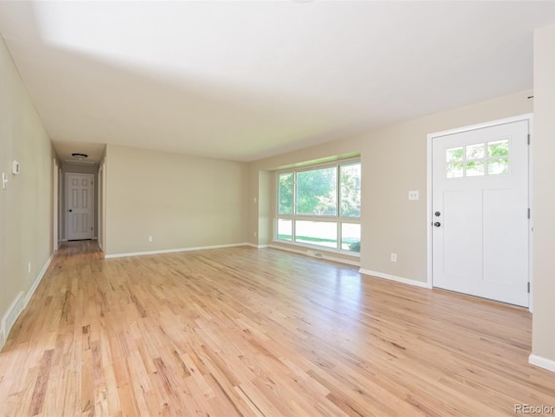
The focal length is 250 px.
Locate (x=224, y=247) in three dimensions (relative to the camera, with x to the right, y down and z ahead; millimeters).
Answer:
(-1455, 1037, 6697)

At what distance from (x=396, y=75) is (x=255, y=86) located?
137 cm

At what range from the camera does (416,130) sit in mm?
3710

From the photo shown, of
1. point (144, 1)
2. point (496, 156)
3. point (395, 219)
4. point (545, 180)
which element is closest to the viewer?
point (144, 1)

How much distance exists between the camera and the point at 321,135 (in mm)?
4505

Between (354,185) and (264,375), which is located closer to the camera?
(264,375)

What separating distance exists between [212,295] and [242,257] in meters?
2.31

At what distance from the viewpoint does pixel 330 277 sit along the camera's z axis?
4.00 metres

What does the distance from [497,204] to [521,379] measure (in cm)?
204

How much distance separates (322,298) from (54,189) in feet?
20.8

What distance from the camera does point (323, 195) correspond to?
225 inches

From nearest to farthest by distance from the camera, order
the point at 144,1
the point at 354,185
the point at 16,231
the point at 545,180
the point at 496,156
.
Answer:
1. the point at 144,1
2. the point at 545,180
3. the point at 16,231
4. the point at 496,156
5. the point at 354,185

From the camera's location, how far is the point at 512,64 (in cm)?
231

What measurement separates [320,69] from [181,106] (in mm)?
1805

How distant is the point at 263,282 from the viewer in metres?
3.64

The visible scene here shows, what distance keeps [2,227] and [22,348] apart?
93 cm

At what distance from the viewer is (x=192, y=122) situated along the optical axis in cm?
376

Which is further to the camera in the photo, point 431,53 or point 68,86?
point 68,86

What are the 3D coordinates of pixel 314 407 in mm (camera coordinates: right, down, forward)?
(191, 1063, 1357)

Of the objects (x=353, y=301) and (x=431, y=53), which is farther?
(x=353, y=301)

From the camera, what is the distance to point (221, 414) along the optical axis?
1277 millimetres

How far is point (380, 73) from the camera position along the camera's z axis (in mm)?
2420

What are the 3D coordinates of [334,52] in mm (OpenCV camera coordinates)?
(455, -1264, 2066)
